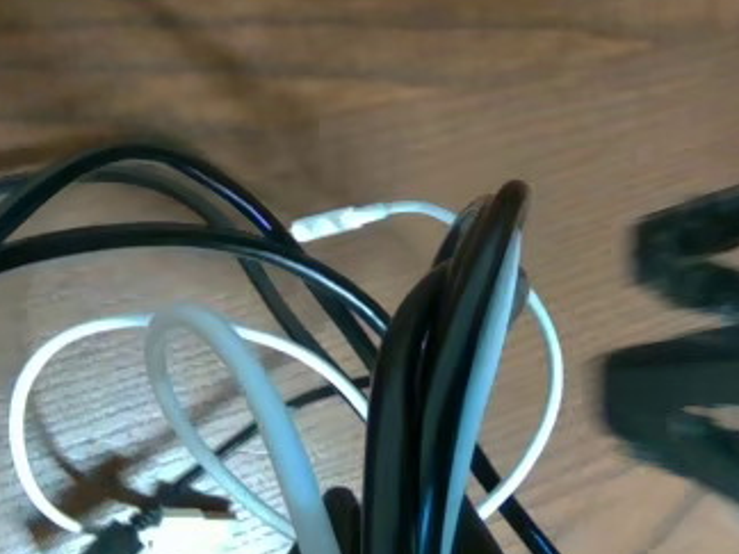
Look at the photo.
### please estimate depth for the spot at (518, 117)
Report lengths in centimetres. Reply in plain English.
The spot at (518, 117) has a depth from the camera of 27.6 centimetres.

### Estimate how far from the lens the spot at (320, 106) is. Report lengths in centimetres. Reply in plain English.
The range from the camera to the spot at (320, 106) is 24.8 centimetres.

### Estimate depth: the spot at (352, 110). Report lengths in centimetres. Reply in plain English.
The scene depth at the spot at (352, 110) is 25.2 centimetres.

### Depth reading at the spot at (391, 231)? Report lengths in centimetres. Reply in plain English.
Relative to the camera, the spot at (391, 231) sits at a depth of 26.1 centimetres.

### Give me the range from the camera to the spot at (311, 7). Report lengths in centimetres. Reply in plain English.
The spot at (311, 7) is at a depth of 24.4 centimetres.

